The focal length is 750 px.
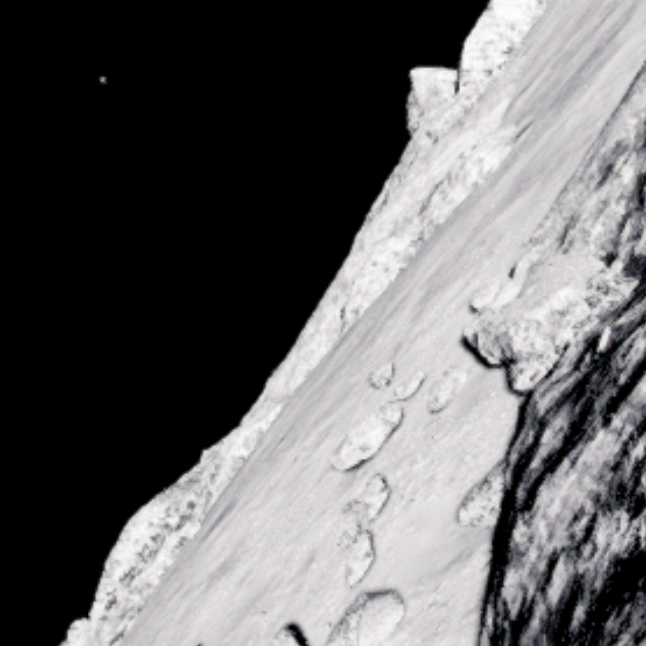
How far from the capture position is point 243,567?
37.9 ft

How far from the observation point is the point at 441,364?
421 inches

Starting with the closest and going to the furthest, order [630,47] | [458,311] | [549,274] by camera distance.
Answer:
[549,274] → [458,311] → [630,47]

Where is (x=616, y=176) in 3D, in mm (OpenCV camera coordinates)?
(3469, -1679, 9390)

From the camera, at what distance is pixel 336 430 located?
12.3 m

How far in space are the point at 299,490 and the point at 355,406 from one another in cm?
167

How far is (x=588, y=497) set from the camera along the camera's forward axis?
4.63 m

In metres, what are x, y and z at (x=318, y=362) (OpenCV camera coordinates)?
(-0.15, 1.10, 19.02)

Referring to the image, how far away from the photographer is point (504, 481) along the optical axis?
23.7ft

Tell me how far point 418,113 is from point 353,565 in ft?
83.0

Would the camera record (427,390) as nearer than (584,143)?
Yes

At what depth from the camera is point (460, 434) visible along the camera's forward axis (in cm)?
891

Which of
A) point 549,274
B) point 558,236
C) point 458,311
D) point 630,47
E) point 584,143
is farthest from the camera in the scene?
point 630,47

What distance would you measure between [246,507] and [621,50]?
10.7 m

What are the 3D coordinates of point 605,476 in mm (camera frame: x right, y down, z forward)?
(1700, 955, 4554)

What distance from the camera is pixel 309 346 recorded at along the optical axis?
20.1 meters

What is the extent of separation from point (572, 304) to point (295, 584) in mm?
4823

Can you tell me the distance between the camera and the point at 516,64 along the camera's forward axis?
78.1 ft

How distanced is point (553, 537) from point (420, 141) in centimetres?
2202

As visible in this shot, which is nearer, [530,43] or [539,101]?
[539,101]

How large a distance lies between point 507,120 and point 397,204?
3.33 m

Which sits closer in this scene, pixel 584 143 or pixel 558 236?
pixel 558 236

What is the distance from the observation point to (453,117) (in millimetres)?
24387
